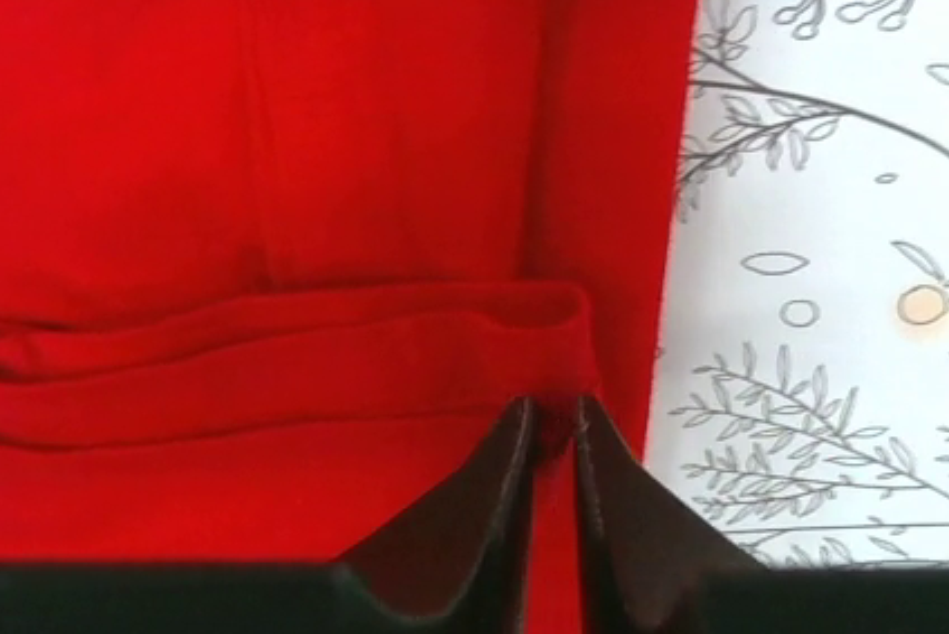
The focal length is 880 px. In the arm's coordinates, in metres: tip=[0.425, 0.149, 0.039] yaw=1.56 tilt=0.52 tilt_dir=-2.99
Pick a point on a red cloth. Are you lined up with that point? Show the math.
Red cloth: at (262, 92)
Where the gripper would land: (557, 394)
Gap right in the image ≈ -0.051 m
Gap up in the image ≈ 0.051 m
Image right, in the arm's axes = (cos(yaw), sin(yaw)) = (cos(1.56), sin(1.56)) = (0.011, 1.000)
Image up, in the arm's axes = (-sin(yaw), cos(yaw)) = (-1.000, 0.011)
Move = gap right · image right + gap up · image up = -0.051 · (0.011, 1.000) + 0.051 · (-1.000, 0.011) = (-0.052, -0.050) m
Goal = tip + move = (0.425, 0.149) + (-0.052, -0.050) = (0.373, 0.099) m
Length of the move = √((-0.052)² + (-0.050)²) = 0.072 m
Lined up (within 0.02 m)? 0.072 ≥ 0.02, so no
